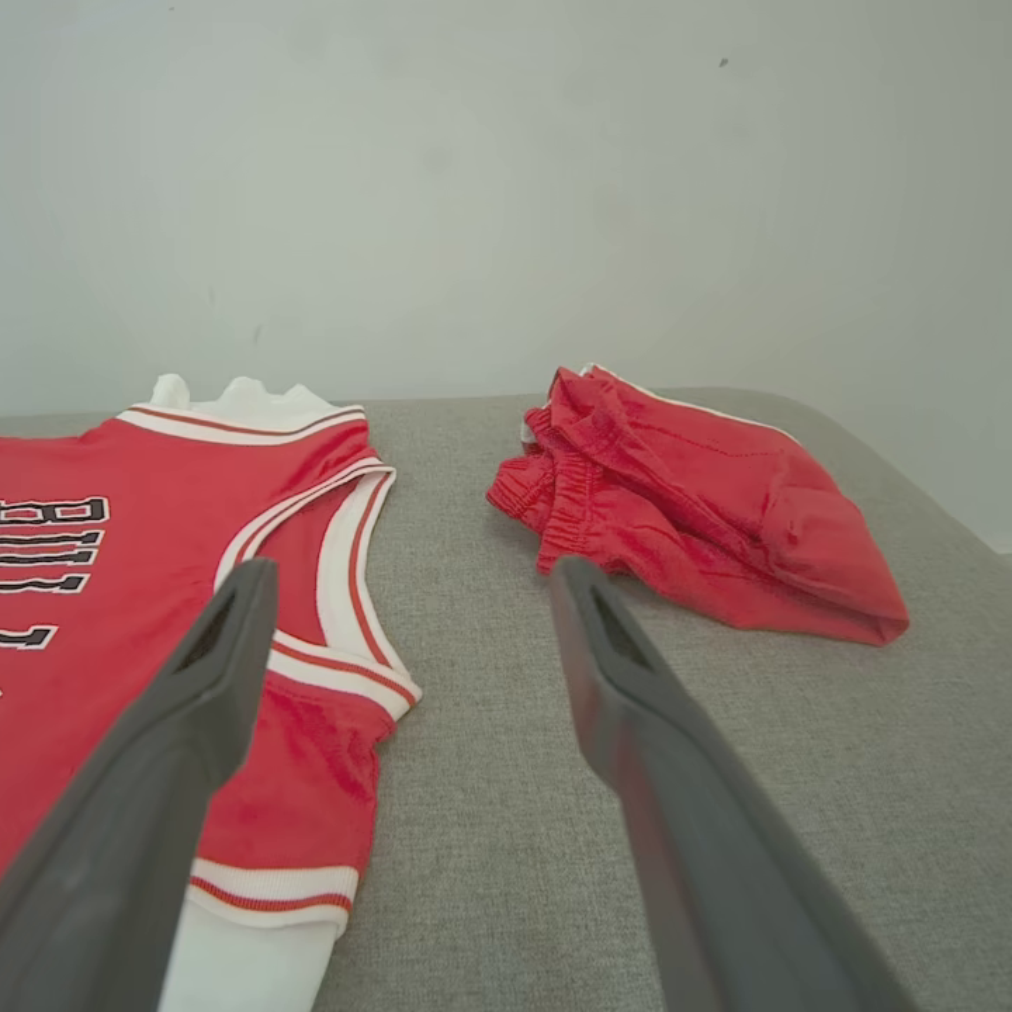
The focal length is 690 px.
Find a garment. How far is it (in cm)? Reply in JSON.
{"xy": [658, 487], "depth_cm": 29.1}
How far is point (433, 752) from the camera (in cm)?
23.2
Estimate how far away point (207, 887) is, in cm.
19.0
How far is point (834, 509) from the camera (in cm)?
29.4
